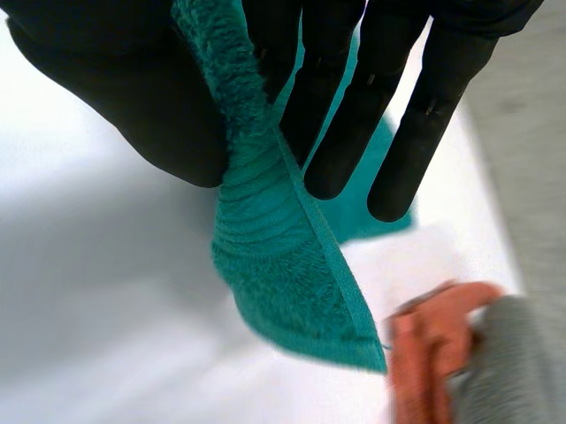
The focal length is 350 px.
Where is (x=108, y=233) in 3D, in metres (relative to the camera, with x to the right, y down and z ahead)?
(-0.114, 0.016, 0.230)

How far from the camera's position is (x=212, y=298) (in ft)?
0.85

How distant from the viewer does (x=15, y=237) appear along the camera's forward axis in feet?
0.67

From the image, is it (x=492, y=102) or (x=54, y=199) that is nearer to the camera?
(x=54, y=199)

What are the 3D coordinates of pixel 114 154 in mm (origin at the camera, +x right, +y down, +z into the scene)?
(-112, -37, 235)

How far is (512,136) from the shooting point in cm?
57.3

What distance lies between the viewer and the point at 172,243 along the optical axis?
25.0cm

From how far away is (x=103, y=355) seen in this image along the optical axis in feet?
0.72

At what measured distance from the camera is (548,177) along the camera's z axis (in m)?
0.55

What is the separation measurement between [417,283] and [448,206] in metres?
0.17

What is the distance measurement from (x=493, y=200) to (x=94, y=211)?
0.63 meters

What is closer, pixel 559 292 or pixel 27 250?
pixel 27 250

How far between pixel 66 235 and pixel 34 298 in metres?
0.04

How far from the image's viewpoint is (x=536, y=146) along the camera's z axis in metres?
0.55

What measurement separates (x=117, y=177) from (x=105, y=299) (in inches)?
3.21

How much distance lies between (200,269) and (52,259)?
9.4cm

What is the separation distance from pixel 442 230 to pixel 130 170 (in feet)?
1.45

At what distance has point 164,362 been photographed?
239mm

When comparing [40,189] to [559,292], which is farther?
[559,292]

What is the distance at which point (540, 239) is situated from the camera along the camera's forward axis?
57.0 centimetres

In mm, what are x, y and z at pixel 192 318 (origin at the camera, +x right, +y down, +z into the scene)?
(-63, 79, 252)
